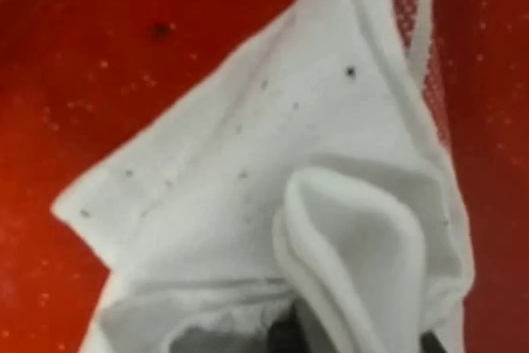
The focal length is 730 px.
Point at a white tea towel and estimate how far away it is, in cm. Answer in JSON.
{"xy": [276, 197], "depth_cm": 14.7}
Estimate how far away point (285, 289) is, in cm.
15.0
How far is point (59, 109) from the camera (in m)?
0.158
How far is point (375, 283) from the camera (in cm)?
13.8
